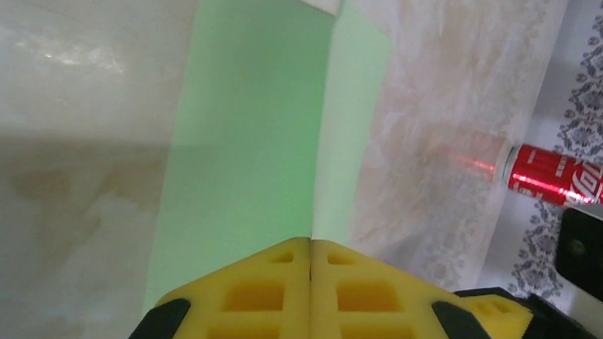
What is the distance between the camera and the paper at (246, 160), in m? Number only.
=> 0.117
Side offset from my fingertips to the paper at (246, 160), in m?
=> 0.019 left
